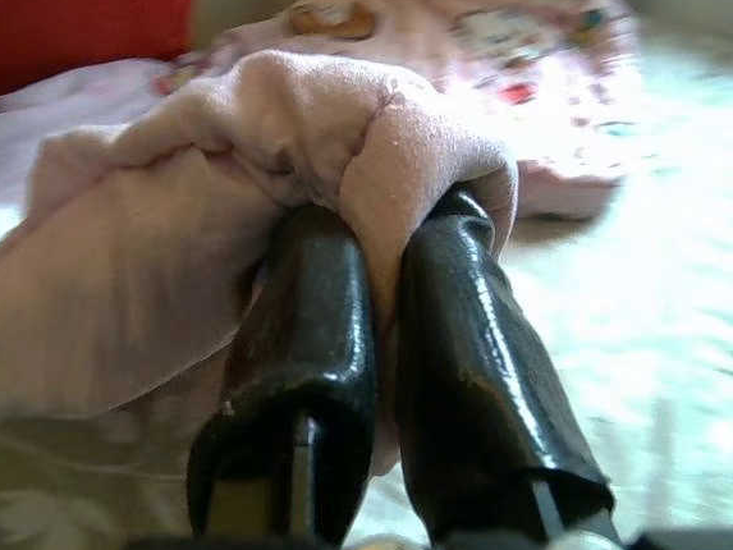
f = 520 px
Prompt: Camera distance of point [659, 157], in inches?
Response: 34.7

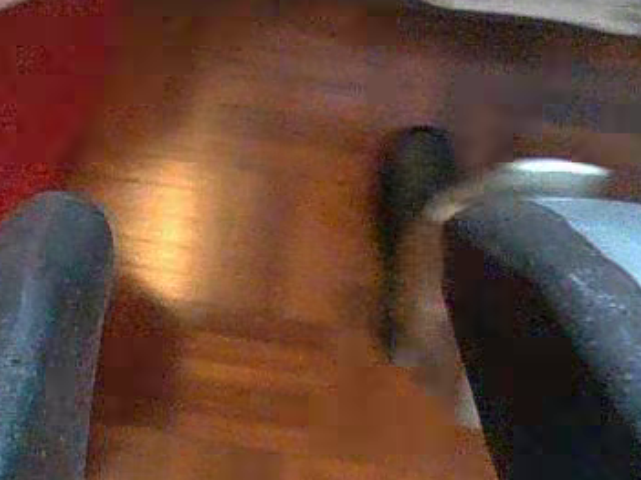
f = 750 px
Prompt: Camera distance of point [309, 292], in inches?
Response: 25.6

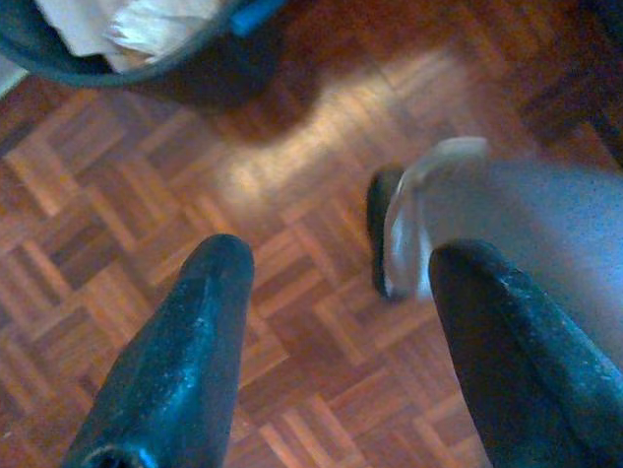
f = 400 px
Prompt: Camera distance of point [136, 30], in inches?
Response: 13.3

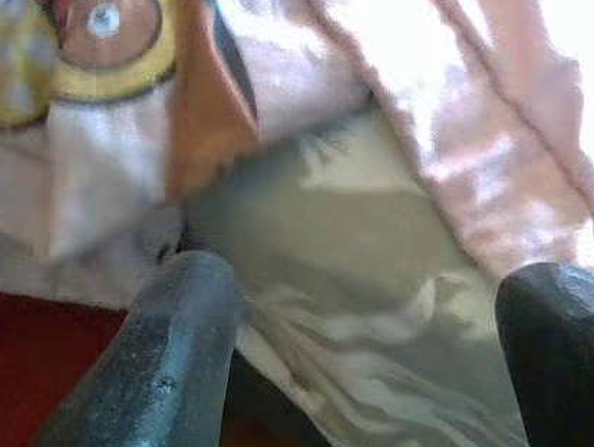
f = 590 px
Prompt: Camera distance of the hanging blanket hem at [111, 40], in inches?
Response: 9.7

